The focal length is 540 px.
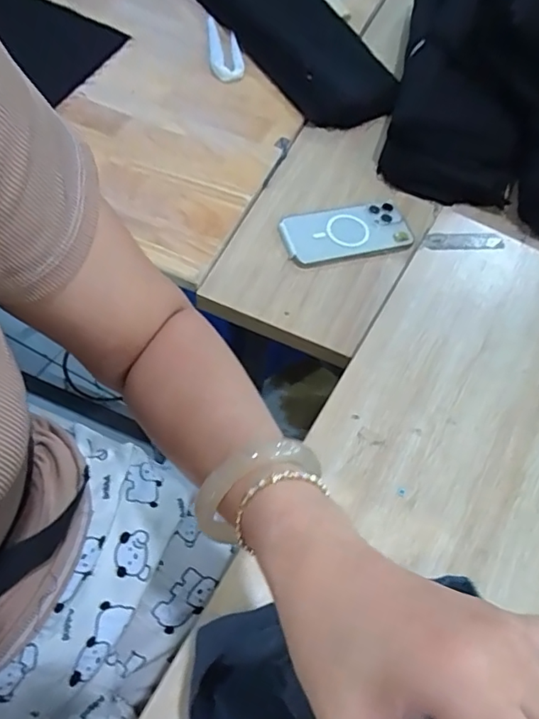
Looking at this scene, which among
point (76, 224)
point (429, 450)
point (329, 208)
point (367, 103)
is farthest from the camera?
point (367, 103)

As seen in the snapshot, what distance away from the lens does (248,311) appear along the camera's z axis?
0.61 m

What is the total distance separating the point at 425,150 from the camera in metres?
0.72

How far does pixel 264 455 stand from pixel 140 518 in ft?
0.81

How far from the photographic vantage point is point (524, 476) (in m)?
0.50

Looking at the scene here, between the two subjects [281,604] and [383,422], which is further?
[383,422]

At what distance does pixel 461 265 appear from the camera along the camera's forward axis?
2.110 feet

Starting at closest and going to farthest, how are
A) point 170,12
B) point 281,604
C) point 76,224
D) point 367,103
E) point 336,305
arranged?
point 281,604 → point 76,224 → point 336,305 → point 367,103 → point 170,12

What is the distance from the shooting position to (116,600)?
406 mm

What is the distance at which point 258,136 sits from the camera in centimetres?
77.6

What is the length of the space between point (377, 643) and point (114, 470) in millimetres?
335

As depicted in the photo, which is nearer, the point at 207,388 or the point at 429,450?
the point at 207,388

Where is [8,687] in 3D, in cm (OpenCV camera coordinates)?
(-17.8, 22.3, 34.1)

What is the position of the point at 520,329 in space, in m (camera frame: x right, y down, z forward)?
(0.274, -0.030, 0.588)

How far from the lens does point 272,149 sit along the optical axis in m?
0.76

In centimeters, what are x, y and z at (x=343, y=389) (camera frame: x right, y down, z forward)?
(7.3, 3.2, 52.5)

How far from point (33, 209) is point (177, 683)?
335mm

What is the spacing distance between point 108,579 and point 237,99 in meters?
0.69

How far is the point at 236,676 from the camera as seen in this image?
0.34m

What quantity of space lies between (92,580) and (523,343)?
0.48 m

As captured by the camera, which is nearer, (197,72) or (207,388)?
(207,388)

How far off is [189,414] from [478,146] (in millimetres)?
627

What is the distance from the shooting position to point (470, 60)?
71.9 centimetres
